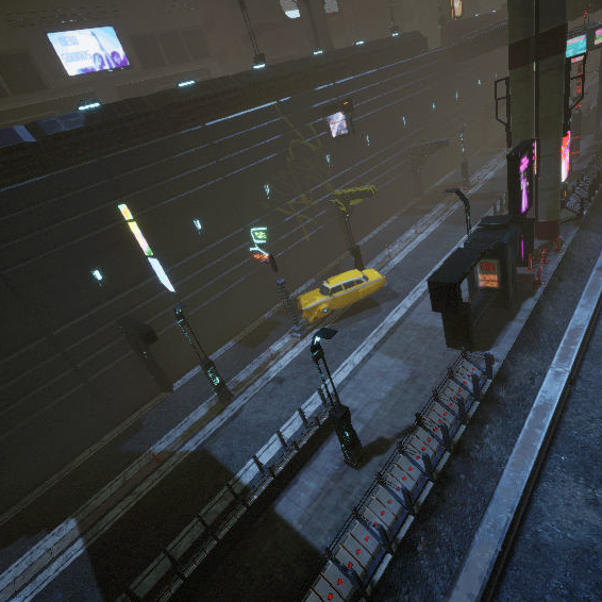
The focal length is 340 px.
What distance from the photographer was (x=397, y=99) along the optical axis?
3132cm

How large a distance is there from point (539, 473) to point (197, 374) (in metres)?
16.2

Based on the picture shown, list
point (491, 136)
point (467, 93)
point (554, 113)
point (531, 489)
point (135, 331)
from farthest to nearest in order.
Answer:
point (491, 136), point (467, 93), point (554, 113), point (135, 331), point (531, 489)

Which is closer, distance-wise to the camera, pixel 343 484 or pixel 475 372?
pixel 343 484

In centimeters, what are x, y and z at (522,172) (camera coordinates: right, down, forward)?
(1052, -607, 1664)

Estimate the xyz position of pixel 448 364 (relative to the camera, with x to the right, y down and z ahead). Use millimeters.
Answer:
(6093, 2648, 14226)

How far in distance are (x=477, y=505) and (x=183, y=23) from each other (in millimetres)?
42076

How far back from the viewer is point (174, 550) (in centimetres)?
1080

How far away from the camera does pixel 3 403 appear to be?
14203 mm

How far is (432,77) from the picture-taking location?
3483 cm

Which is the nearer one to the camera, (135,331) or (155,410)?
(135,331)

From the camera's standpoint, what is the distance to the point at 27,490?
15276 mm

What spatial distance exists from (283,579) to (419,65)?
3995 cm

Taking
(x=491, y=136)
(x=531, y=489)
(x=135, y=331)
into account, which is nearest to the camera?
(x=531, y=489)

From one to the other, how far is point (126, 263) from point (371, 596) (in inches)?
657

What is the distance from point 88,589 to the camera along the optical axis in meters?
10.5

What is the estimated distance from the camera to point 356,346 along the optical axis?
17197 mm

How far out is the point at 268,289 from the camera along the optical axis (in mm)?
23819

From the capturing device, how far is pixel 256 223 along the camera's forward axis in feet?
73.0

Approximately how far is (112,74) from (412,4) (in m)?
50.0

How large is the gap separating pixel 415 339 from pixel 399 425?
5.07m

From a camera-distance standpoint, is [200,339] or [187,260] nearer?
[187,260]

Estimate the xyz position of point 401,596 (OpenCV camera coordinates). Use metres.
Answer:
(2.57, 7.59, 8.61)
